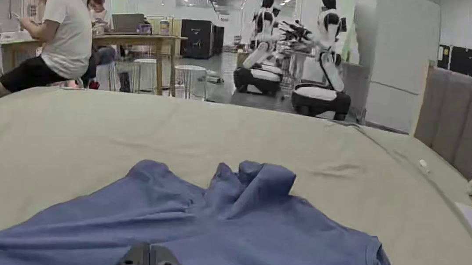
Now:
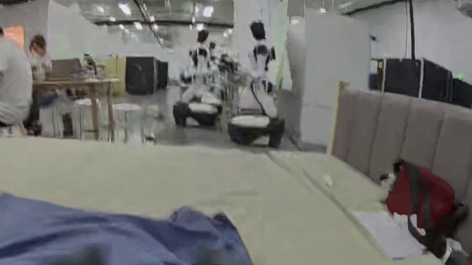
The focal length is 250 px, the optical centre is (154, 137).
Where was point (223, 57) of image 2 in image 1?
[295, 23]
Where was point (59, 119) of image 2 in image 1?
[115, 77]
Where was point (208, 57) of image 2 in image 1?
[272, 23]
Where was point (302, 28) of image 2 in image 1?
[373, 1]
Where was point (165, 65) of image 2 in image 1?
[221, 30]
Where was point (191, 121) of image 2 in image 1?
[252, 88]
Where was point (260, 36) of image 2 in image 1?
[330, 5]
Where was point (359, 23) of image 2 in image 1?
[431, 4]
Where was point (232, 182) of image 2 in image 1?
[335, 154]
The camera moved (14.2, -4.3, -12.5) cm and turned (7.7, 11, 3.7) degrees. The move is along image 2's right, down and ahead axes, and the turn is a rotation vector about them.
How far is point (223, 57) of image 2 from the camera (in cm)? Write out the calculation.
Same point in image 1: (295, 23)
Lens distortion: too large to triangulate
Estimated depth ≈ 284.8 cm
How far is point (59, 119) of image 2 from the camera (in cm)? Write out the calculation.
Same point in image 1: (115, 77)
Lens distortion: too large to triangulate
Estimated depth ≈ 311.6 cm
